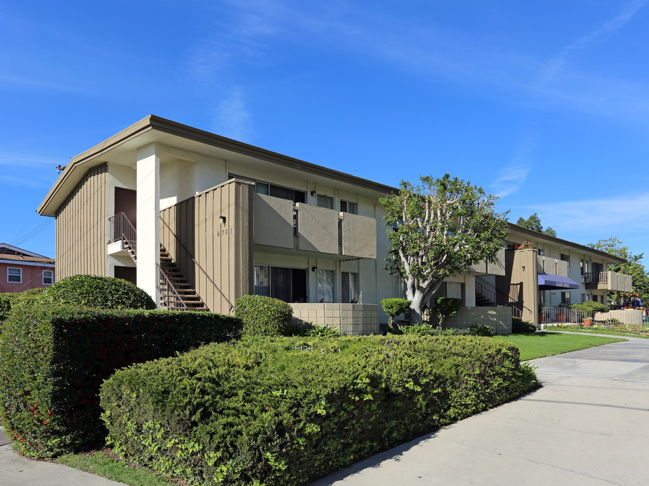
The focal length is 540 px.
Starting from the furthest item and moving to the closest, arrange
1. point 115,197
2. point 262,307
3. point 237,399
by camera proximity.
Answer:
1. point 115,197
2. point 262,307
3. point 237,399

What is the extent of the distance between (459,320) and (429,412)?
16.3 metres

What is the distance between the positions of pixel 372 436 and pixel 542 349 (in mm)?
12649

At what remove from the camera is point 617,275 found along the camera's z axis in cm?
4479

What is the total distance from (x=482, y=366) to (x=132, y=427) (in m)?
5.32

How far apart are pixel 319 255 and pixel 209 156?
4.90 meters

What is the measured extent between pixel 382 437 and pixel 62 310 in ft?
13.2

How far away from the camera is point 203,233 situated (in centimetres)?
1487

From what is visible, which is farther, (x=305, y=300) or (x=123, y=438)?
(x=305, y=300)

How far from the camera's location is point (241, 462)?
4.63 m

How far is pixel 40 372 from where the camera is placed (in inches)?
238

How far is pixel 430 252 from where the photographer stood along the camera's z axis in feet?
60.4

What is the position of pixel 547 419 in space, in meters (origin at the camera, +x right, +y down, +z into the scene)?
(3.17, 2.51, 7.59)

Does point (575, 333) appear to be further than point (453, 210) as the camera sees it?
Yes

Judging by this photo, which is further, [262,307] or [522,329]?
[522,329]

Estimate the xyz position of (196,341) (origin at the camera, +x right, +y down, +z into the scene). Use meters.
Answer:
(-1.88, 1.44, 7.95)

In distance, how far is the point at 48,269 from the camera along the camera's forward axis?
111ft

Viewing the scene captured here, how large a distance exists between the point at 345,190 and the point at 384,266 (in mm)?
3703

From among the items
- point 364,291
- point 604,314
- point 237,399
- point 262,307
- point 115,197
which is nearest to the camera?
point 237,399

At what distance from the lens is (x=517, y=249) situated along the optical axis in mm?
31290

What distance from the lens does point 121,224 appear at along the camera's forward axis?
1705cm

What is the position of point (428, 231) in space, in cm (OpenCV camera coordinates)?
(372, -42, 1911)

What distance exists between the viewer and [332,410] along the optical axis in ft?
17.2
